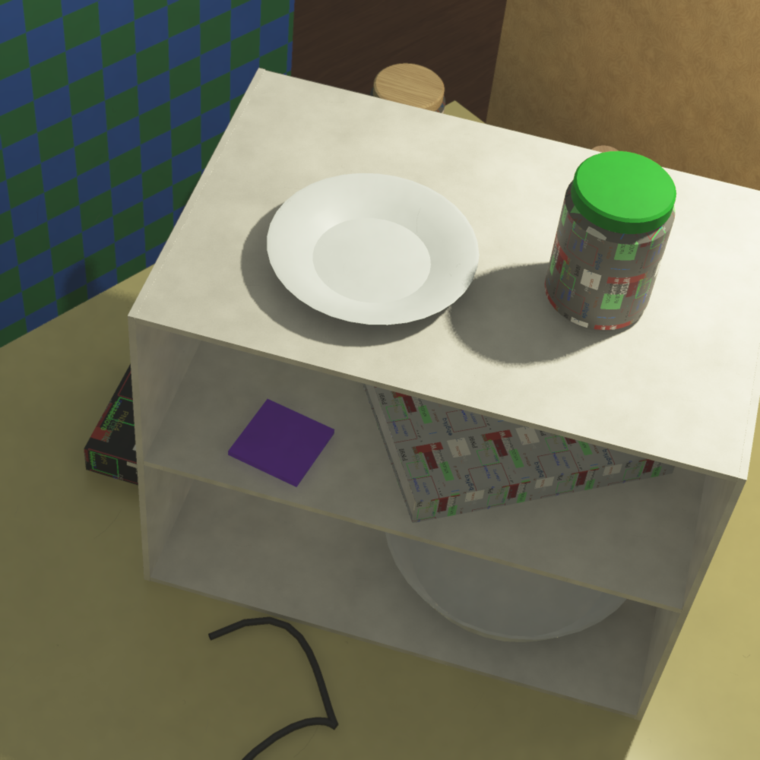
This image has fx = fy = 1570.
[INFO] closer one (the tile at (281, 442), the jar at (610, 240)): the jar
[INFO] true distance the jar at (610, 240) to the plate at (372, 248): 20 cm
[INFO] camera-to-spot at (536, 365) distance: 114 cm
